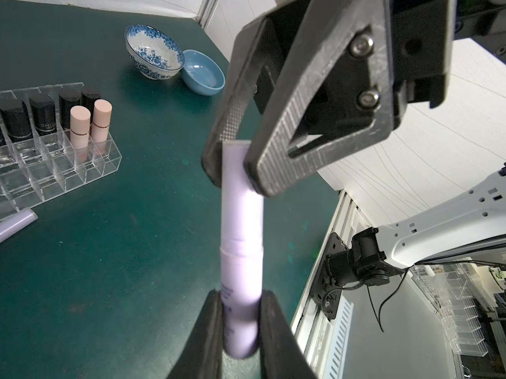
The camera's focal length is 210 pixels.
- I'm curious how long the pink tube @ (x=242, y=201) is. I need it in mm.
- ~79 millimeters
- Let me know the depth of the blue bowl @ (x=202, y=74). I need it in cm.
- ~54.0 centimeters
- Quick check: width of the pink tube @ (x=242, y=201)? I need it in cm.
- ~1.6 centimeters
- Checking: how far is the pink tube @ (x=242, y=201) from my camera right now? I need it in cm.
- ~7.7 centimeters
